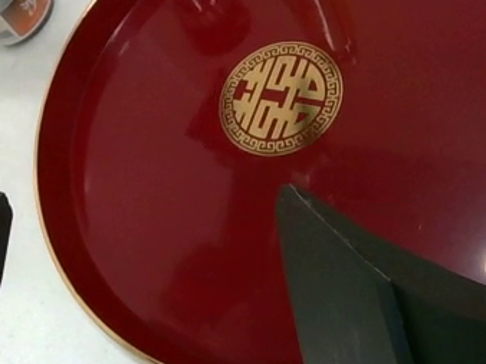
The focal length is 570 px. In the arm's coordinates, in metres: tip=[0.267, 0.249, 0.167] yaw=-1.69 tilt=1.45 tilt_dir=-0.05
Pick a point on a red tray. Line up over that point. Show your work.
Red tray: at (422, 75)
Going straight down, the gripper lands at: (306, 315)
Offset right in the image ≈ 0.075 m
Offset up in the image ≈ 0.105 m
Image right, in the arm's axes = (cos(yaw), sin(yaw)) = (cos(-1.69), sin(-1.69)) = (-0.119, -0.993)
Image up, in the arm's axes = (-sin(yaw), cos(yaw)) = (0.993, -0.119)
Move = offset right × image right + offset up × image up = 0.075 × (-0.119, -0.993) + 0.105 × (0.993, -0.119) = (0.095, -0.087) m
New position = tip + move = (0.267, 0.249) + (0.095, -0.087) = (0.362, 0.162) m
Distance to move = √(0.095² + (-0.087)²) = 0.129 m
Already lined up (within 0.02 m)? 0.129 ≥ 0.02, so no
